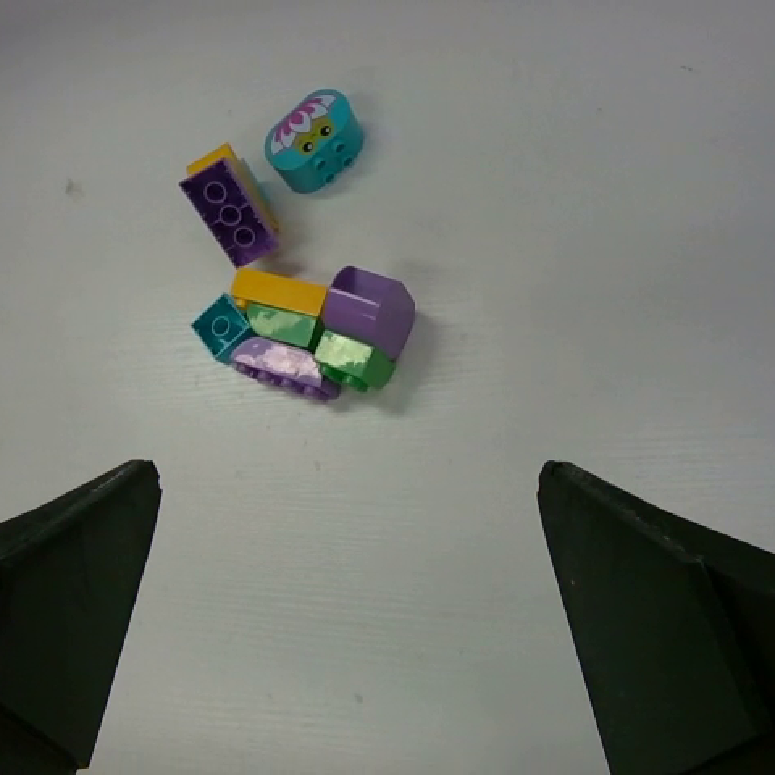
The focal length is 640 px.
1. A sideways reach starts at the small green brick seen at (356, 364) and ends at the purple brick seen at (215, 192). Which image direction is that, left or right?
left
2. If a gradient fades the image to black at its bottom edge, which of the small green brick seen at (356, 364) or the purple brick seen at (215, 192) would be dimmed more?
the small green brick
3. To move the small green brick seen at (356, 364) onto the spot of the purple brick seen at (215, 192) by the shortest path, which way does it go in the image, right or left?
left
